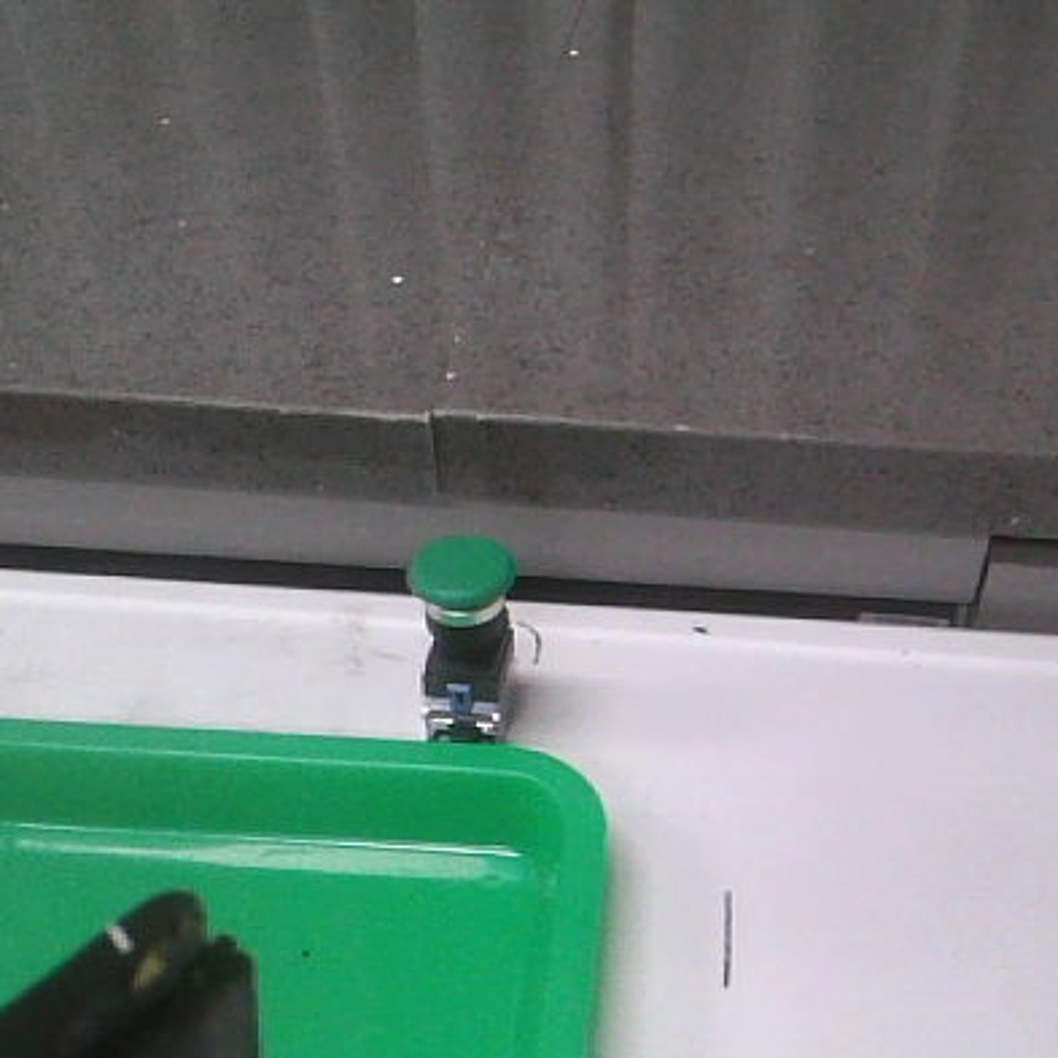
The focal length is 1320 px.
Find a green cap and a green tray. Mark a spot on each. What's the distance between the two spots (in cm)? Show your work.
Green cap: pixel (464, 572), depth ≈ 46.8 cm
Green tray: pixel (410, 889), depth ≈ 45.1 cm
Difference in the image plane ≈ 11.0 cm
Depth difference = 46.8 − 45.1 = 1.7 cm
Straight-line distance = √(difference in the image plane² + depth difference²) = √(11.0² + 1.7²) = 11.1 cm
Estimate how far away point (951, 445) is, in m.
0.505
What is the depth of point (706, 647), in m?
0.554
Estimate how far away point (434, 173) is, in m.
0.678
